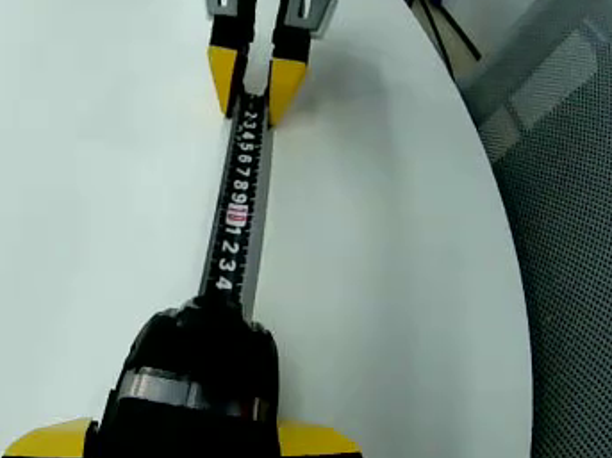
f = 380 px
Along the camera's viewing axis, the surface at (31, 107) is twenty-three centimetres out.
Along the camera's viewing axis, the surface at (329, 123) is twenty-seven centimetres out.
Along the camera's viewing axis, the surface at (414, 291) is twenty-one centimetres out.
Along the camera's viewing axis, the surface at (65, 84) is twenty-five centimetres out.
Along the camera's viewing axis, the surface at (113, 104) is twenty-five centimetres out.
